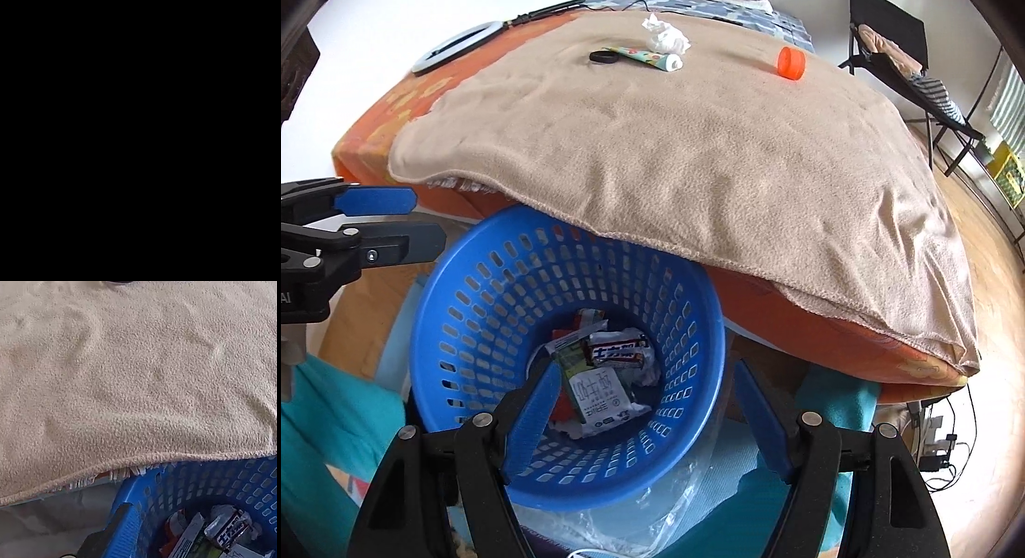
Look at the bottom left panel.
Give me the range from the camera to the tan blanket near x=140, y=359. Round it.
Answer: 20 centimeters
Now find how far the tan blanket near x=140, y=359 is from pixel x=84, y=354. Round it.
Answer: 4 centimeters
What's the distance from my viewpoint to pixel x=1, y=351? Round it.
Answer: 21 centimeters
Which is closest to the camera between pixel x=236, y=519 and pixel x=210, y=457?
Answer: pixel x=210, y=457
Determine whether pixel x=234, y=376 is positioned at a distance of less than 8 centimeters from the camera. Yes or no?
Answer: no
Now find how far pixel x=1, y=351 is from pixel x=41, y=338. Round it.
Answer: 4 centimeters
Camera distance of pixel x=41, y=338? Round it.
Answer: 21 centimeters
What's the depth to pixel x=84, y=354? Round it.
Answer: 20 centimeters
